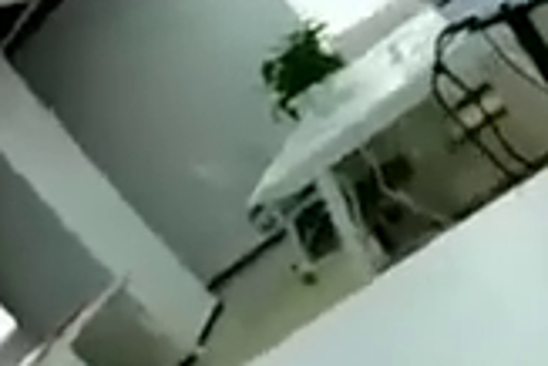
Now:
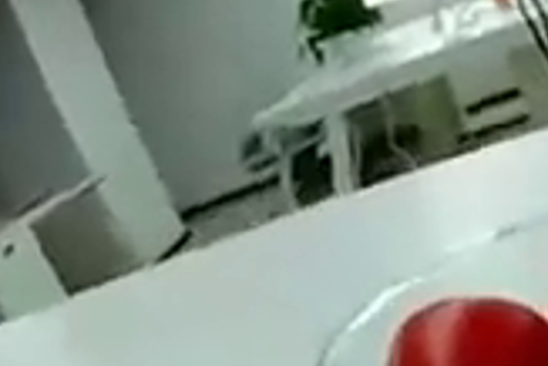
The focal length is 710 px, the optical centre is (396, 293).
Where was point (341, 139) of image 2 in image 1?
[334, 191]
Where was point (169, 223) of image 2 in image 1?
[200, 299]
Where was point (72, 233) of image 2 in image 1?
[111, 338]
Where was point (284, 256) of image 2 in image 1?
out of view
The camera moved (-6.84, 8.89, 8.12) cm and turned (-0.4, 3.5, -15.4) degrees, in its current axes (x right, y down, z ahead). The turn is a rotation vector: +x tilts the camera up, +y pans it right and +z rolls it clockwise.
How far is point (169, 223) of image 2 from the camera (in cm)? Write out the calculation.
Match in image 1: (200, 299)
Lens distortion: too large to triangulate
Estimated depth ≈ 415.1 cm
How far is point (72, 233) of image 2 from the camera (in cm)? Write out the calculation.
Match in image 1: (111, 338)
Lens distortion: too large to triangulate
Estimated depth ≈ 357.6 cm
